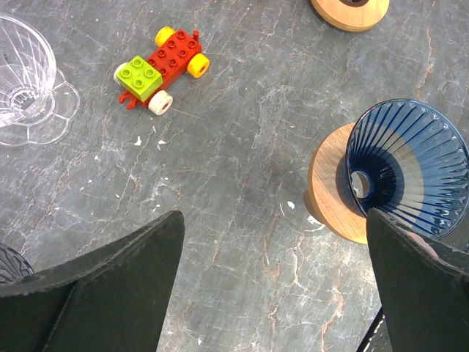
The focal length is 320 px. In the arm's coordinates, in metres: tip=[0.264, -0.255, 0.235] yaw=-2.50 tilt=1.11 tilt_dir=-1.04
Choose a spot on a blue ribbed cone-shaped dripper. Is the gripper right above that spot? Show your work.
Blue ribbed cone-shaped dripper: pixel (409, 163)
Spot straight below the gripper: (233, 235)
Gap right in the image ≈ 0.124 m
Gap up in the image ≈ 0.050 m
Image right, in the arm's axes = (cos(yaw), sin(yaw)) = (cos(-2.50), sin(-2.50)) = (-0.801, -0.598)
Image up, in the arm's axes = (-sin(yaw), cos(yaw)) = (0.598, -0.801)
Move = gap right × image right + gap up × image up = 0.124 × (-0.801, -0.598) + 0.050 × (0.598, -0.801) = (-0.069, -0.114) m
New position = tip + move = (0.264, -0.255) + (-0.069, -0.114) = (0.195, -0.369) m
Length of the move = √((-0.069)² + (-0.114)²) = 0.133 m
Lined up (within 0.02 m)? 0.133 ≥ 0.02, so no
